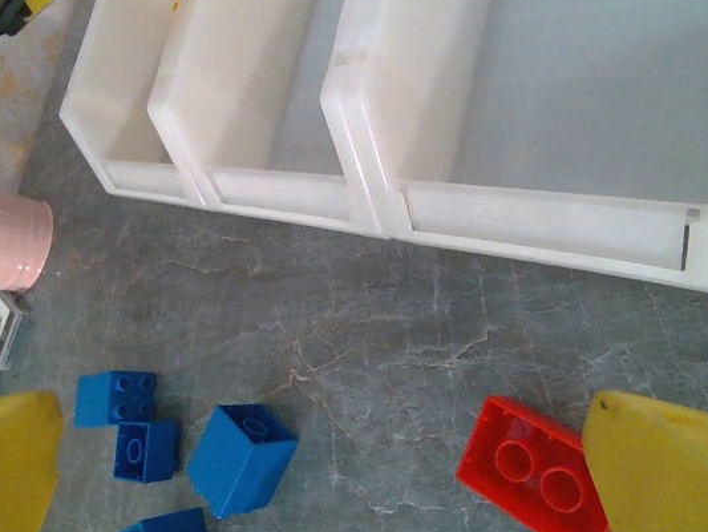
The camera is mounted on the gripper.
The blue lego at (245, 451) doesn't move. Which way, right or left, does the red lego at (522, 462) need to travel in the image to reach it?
Left.
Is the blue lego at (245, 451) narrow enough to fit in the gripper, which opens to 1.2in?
No.
